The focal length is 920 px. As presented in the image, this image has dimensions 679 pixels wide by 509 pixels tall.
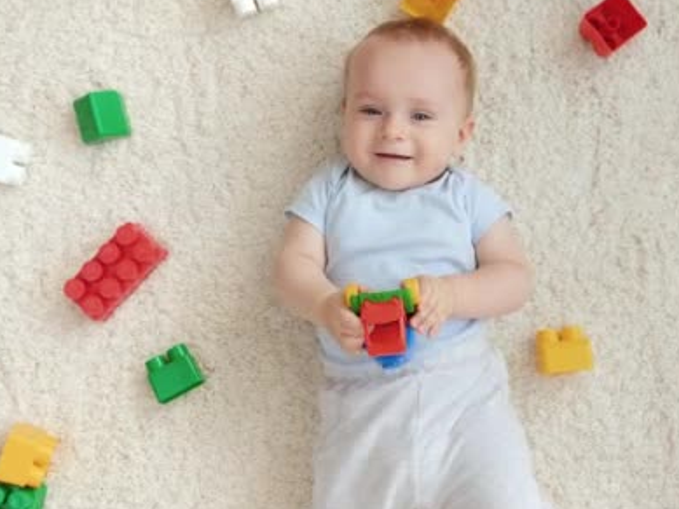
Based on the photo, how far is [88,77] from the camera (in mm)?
1351

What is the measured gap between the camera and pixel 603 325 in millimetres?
1276

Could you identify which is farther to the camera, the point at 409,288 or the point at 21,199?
the point at 21,199

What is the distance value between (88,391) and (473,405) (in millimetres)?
533

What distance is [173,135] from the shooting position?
1339mm

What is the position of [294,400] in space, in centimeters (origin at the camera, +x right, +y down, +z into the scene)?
(-6, 20, 129)

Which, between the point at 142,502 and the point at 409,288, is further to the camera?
the point at 142,502

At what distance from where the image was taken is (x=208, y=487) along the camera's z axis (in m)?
1.27

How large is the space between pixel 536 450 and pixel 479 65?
1.81 ft

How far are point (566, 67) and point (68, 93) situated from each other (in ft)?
2.35

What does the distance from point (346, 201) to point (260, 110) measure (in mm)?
223

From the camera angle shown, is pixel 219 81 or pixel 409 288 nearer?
pixel 409 288

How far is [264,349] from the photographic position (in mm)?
1300

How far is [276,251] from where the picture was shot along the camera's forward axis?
1.31m

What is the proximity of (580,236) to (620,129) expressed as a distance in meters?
0.17

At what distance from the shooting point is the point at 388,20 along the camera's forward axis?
134 centimetres

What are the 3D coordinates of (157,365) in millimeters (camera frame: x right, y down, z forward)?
(-244, 149, 1268)

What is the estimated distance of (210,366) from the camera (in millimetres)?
1302

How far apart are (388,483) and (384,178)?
38 cm

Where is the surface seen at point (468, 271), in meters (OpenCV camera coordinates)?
(0.17, 0.02, 1.20)

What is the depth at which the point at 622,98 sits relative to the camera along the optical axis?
1.31 meters
